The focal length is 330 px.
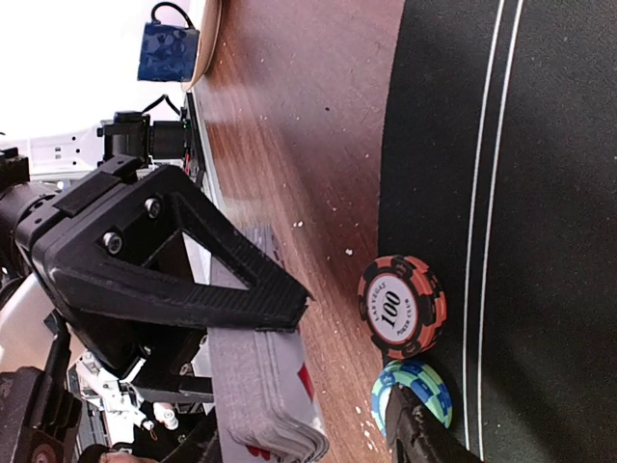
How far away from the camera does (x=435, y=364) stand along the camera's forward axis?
11.2 cm

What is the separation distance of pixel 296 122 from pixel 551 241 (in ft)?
0.529

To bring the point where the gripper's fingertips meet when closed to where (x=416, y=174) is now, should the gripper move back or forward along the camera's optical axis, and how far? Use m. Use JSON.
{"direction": "forward", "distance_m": 0.024}

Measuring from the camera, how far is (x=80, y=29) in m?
0.416

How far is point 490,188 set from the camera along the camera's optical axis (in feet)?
0.296

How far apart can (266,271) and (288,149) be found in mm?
126

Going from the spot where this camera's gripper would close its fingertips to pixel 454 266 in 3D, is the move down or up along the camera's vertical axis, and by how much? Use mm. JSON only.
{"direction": "up", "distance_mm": 42}

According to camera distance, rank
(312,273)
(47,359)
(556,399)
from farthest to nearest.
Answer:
(312,273) > (47,359) > (556,399)

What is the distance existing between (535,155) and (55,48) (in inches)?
28.21

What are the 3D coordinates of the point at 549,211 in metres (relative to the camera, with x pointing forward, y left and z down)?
(0.074, -0.065, -0.005)

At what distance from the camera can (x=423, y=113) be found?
0.110 m

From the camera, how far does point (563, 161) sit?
0.225 ft

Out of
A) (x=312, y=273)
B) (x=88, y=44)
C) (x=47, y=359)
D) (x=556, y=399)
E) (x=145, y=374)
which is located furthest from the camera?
(x=88, y=44)

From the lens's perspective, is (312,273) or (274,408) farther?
(312,273)

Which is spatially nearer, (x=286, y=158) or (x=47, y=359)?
(x=47, y=359)

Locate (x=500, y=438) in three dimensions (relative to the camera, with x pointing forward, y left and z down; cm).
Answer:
(8.4, -6.5, 7.2)

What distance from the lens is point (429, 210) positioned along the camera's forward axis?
4.43 inches

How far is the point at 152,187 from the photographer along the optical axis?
109 mm

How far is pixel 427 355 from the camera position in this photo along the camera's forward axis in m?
0.116

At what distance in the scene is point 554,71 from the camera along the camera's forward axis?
0.066m

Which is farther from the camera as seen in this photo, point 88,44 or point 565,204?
point 88,44

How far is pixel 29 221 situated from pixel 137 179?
49 millimetres

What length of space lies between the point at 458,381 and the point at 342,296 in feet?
0.255

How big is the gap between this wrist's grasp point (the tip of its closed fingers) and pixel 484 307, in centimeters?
6.1

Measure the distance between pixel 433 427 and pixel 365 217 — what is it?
9.9cm

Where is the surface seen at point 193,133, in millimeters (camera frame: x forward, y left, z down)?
(448, 177, -141)

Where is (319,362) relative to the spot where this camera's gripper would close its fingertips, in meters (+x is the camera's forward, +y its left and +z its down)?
(0.101, -0.002, 0.028)
